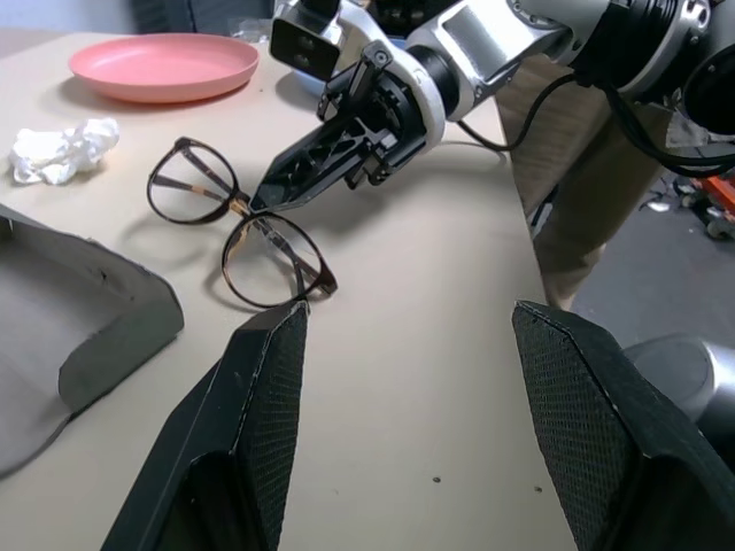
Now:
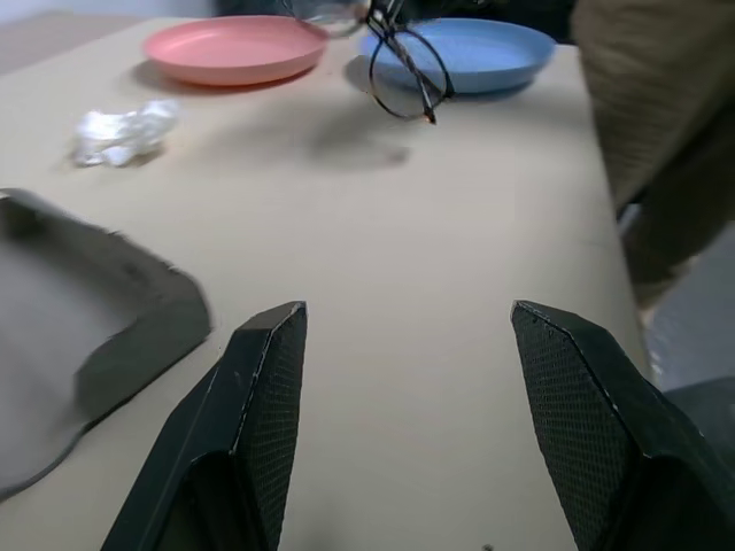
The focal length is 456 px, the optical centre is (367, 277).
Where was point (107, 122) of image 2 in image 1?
[45, 140]
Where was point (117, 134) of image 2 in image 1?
[57, 152]
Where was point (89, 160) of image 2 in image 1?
[27, 178]
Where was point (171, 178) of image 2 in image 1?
[118, 193]
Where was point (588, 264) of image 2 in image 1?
[503, 250]
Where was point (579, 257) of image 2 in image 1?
[496, 245]
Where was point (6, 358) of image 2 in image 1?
out of view
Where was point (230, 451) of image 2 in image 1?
on the gripper
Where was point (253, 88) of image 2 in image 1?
[188, 105]
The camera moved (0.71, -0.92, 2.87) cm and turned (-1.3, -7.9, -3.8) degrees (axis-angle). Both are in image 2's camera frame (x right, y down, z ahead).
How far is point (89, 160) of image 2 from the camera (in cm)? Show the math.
Match in image 1: (27, 178)
Lens distortion: small
Corrected for the turn = (27, 178) rotated by (1.3, 7.9, 3.8) degrees = (121, 157)
Shift in x = 121 − 89 = 32 px
Pixels from centre = 121 − 367 = -246 px
Depth = (focal length × move right − pixels from centre × move ahead) / shift = (456 × 0.71 − (-246) × 2.87) / 32 = (323.76 − (-706.02)) / 32 = 1029.78 / 32 = 32.2 cm
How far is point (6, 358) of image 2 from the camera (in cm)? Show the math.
Match in image 1: out of view, so can't triangulate
Estimated depth ≈ 18.5 cm
